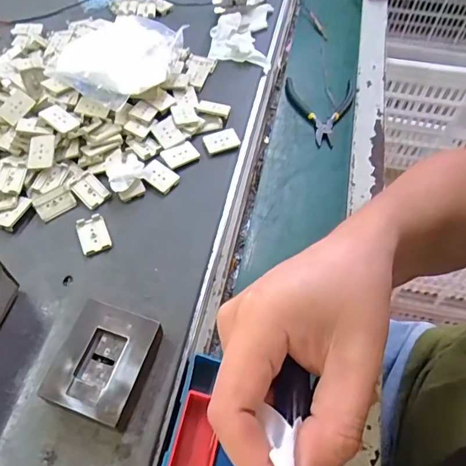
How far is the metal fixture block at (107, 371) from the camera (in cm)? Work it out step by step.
Edges: (129, 312), (76, 414)
Actual size parallel to the image plane ~ 9.0 cm
Apparent size = sqrt((129 - 76)**2 + (414 - 312)**2) = 115 px
Focal length ~ 440 px
Distance = focal length * actual size / apparent size = 440 * 9.0 / 115 = 34.4 cm
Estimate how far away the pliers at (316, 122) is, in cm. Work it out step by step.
Edges: (287, 77), (331, 148)
Actual size parallel to the image plane ~ 10.8 cm
Apparent size = sqrt((331 - 287)**2 + (148 - 77)**2) = 84 px
Distance = focal length * actual size / apparent size = 440 * 10.8 / 84 = 56.6 cm
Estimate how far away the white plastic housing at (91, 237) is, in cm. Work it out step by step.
Edges: (82, 218), (95, 255)
Actual size parallel to the image plane ~ 3.8 cm
Apparent size = sqrt((95 - 82)**2 + (255 - 218)**2) = 39 px
Distance = focal length * actual size / apparent size = 440 * 3.8 / 39 = 42.9 cm
